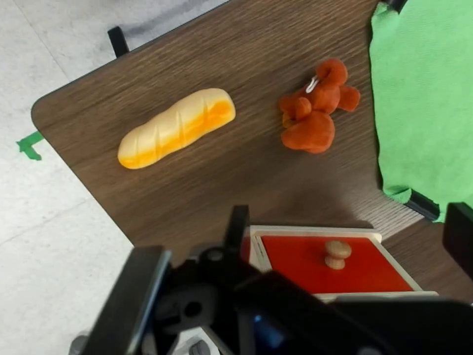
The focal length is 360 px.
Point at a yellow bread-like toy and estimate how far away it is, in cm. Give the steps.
Position in the image: (177, 128)
Endpoints: (118, 160), (229, 96)
Size in the image = sqrt((229 - 118)^2 + (160 - 96)^2) = 128 px
Real size ≈ 10.1 cm
Depth = focal length * real size / size in the image = 360 * 10.1 / 128 = 28.4 cm
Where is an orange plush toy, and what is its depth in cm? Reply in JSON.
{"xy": [312, 116], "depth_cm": 29.6}
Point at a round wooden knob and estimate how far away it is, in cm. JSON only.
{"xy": [337, 254], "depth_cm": 31.0}
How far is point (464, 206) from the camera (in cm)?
15.2
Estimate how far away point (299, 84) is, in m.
0.318
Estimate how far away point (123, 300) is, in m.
0.092
